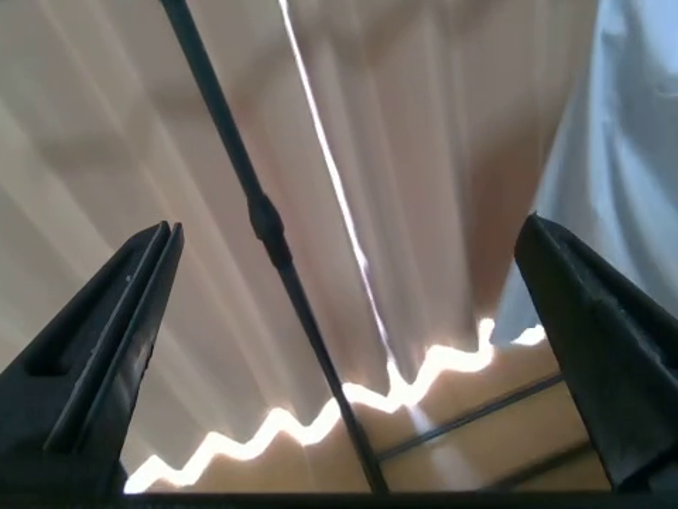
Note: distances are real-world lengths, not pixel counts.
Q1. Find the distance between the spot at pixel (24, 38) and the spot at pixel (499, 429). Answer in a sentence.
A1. The real-world distance between the spot at pixel (24, 38) and the spot at pixel (499, 429) is approximately 116.9 centimeters.

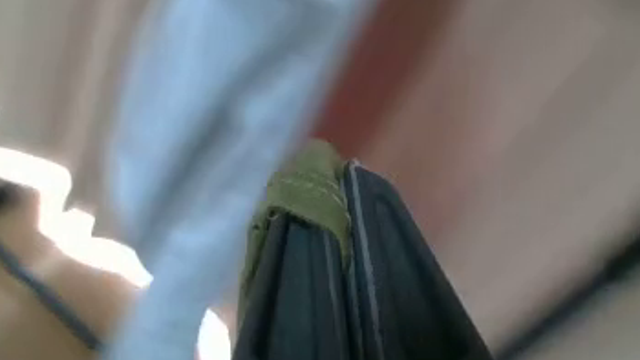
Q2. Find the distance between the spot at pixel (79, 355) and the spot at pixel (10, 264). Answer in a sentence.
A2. The real-world distance between the spot at pixel (79, 355) and the spot at pixel (10, 264) is approximately 19.8 centimeters.

